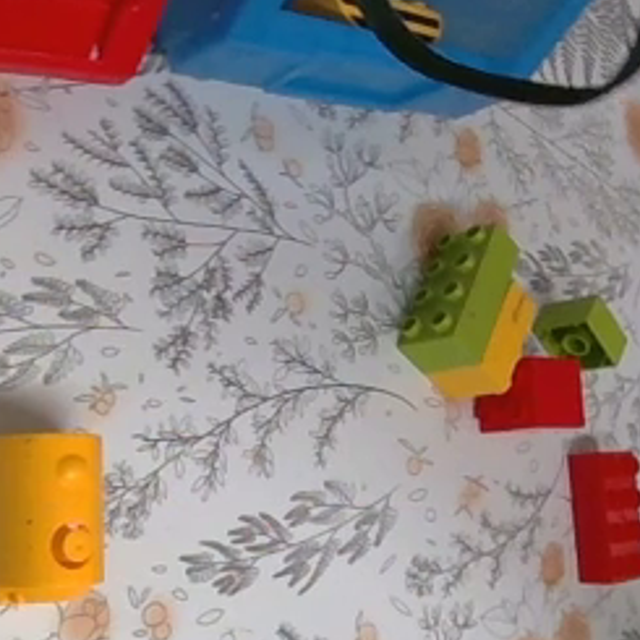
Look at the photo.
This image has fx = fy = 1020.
Suppose the lime green plastic brick at (453, 317) gets towed away from the red lego at (602, 474). Which side of the lime green plastic brick at (453, 317) is at the front, right or left?

left

In a mirror-image copy of the picture, is the red lego at (602, 474) farther right than the lime green plastic brick at (453, 317)?

no

Viewed in portrait after a clockwise quarter-turn, does the lime green lego at (581, 330) lie toward the top or bottom?

bottom

